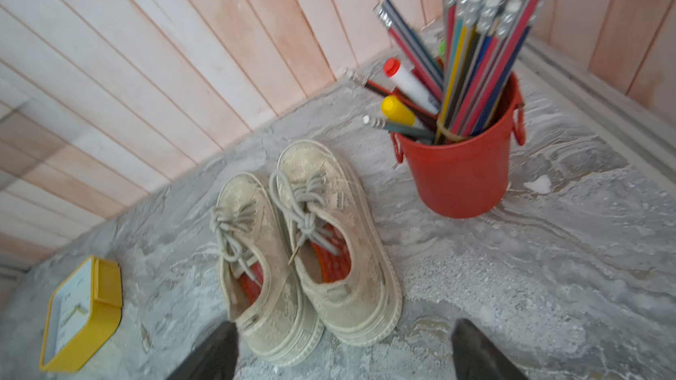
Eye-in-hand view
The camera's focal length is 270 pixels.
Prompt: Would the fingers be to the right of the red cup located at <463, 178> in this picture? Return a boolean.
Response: False

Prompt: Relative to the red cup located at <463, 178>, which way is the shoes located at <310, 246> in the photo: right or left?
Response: Left.

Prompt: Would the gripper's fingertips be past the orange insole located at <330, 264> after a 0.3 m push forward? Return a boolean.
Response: True

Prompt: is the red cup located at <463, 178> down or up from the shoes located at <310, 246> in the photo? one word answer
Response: Up.

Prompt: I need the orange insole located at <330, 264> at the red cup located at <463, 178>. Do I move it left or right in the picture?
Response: Right.

